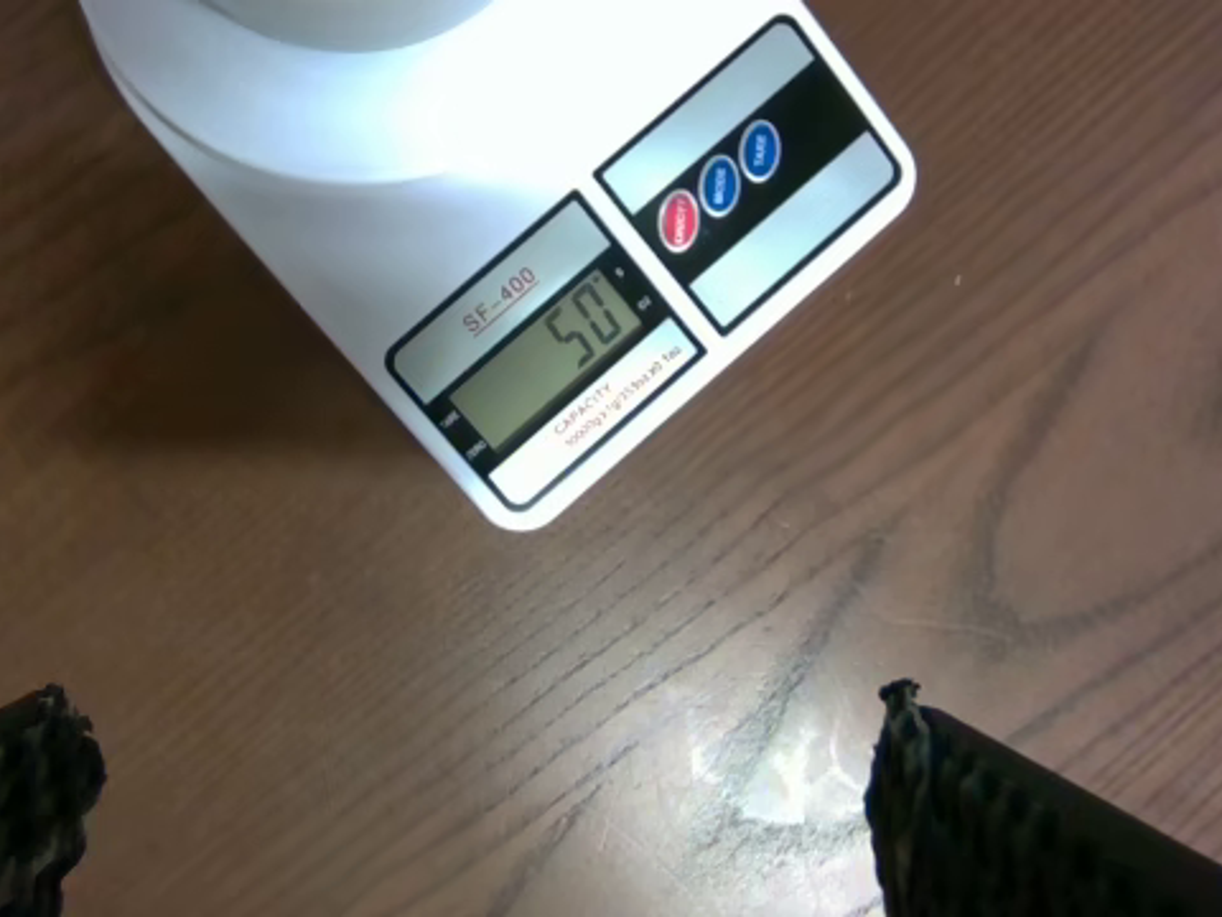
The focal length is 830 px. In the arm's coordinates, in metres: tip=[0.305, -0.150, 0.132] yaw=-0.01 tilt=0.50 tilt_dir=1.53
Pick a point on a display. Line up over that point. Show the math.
Display: at (566, 345)
Where the gripper would land: (476, 599)
Gap right in the picture ≈ 0.022 m
Gap up in the picture ≈ 0.069 m
Picture right, in the arm's axes = (cos(yaw), sin(yaw)) = (cos(-0.01), sin(-0.01)) = (1.000, -0.010)
Picture up, in the arm's axes = (-sin(yaw), cos(yaw)) = (0.010, 1.000)
Move = gap right × picture right + gap up × picture up = 0.022 × (1.000, -0.010) + 0.069 × (0.010, 1.000) = (0.023, 0.069) m
New position = tip + move = (0.305, -0.150) + (0.023, 0.069) = (0.328, -0.081) m
Distance to move = √(0.023² + 0.069²) = 0.073 m
Lined up to begin with (within 0.02 m)? 0.073 ≥ 0.02, so no
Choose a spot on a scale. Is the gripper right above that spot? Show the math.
Scale: at (548, 189)
Where the gripper would land: (476, 599)
Gap right in the picture ≈ 0.017 m
Gap up in the picture ≈ 0.109 m
Picture right, in the arm's axes = (cos(yaw), sin(yaw)) = (cos(-0.01), sin(-0.01)) = (1.000, -0.010)
Picture up, in the arm's axes = (-sin(yaw), cos(yaw)) = (0.010, 1.000)
Move = gap right × picture right + gap up × picture up = 0.017 × (1.000, -0.010) + 0.109 × (0.010, 1.000) = (0.018, 0.109) m
New position = tip + move = (0.305, -0.150) + (0.018, 0.109) = (0.323, -0.041) m
Distance to move = √(0.018² + 0.109²) = 0.110 m
Lined up (within 0.02 m)? 0.110 ≥ 0.02, so no
